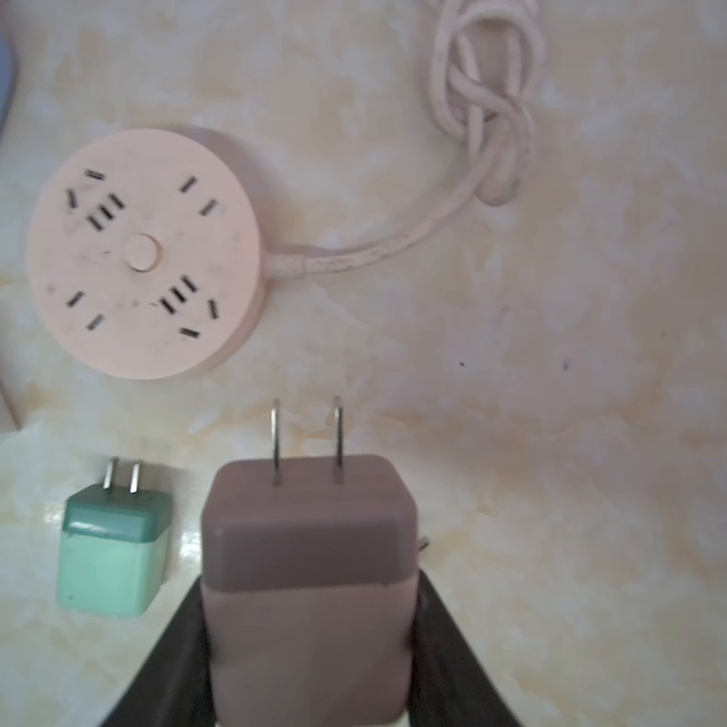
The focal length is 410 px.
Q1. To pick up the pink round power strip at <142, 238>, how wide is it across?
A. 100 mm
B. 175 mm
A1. A.

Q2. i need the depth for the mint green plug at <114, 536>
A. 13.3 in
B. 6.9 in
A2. B.

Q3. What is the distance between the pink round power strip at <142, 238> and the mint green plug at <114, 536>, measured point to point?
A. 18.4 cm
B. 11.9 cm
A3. B.

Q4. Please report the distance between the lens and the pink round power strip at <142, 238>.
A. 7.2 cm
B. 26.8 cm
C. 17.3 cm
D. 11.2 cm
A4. C.

